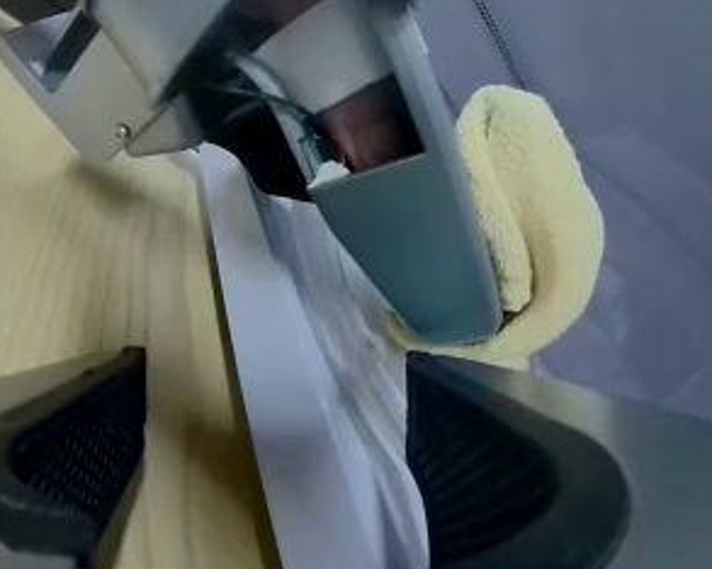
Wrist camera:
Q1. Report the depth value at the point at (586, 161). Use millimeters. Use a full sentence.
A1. The camera depth at the point at (586, 161) is 310 millimeters.

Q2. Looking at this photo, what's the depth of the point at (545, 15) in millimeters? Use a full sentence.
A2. The point at (545, 15) appears at a camera distance of 178 millimeters.

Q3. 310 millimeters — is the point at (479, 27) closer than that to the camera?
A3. Yes

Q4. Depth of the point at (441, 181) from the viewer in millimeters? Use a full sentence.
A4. The z-distance from the camera to the point at (441, 181) is 85 millimeters.

